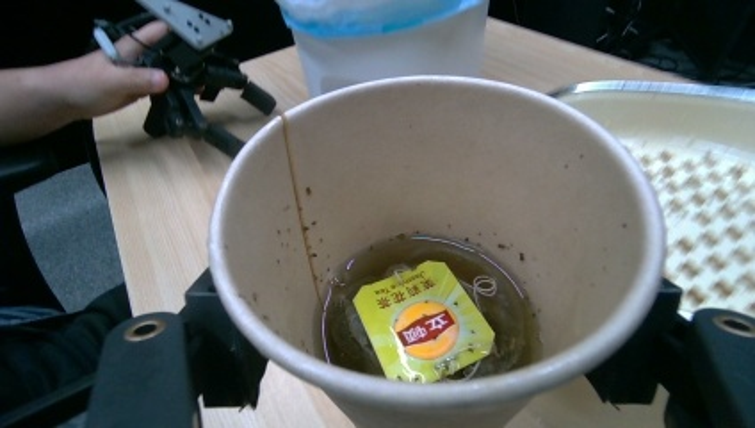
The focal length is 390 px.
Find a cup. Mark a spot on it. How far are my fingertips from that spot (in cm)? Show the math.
Where the fingertips would meet: pixel (407, 236), depth: about 11.2 cm
Cup: pixel (460, 157), depth: about 11.8 cm
Forward = object depth - fingertip depth = 11.8 - 11.2 = 0.6 cm
Right of the fingertips: about 1.7 cm
Down from the fingertips: about -2.4 cm
Straight-line distance = sqrt(forward^2 + right^2 + down^2) = sqrt(0.6^2 + 1.7^2 + (-2.4)^2) = 3.0 cm
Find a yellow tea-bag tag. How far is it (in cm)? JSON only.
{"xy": [397, 300], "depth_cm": 11.1}
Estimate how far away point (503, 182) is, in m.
0.11
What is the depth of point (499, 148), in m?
0.10
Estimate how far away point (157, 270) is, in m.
0.31
